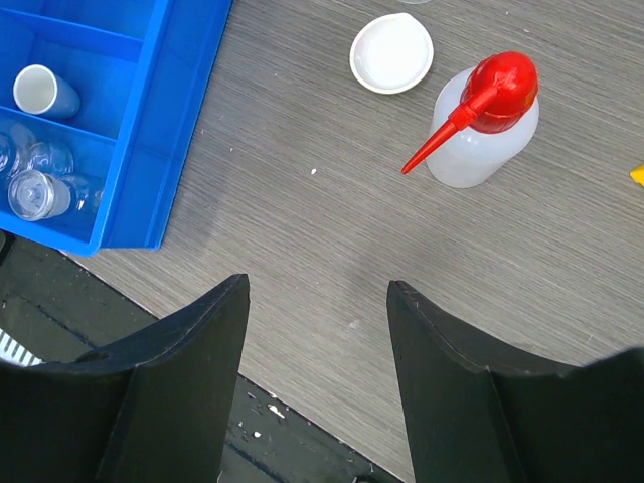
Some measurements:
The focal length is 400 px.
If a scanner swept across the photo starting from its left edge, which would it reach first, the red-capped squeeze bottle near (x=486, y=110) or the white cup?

the white cup

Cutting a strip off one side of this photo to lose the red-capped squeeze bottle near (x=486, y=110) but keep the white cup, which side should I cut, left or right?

right

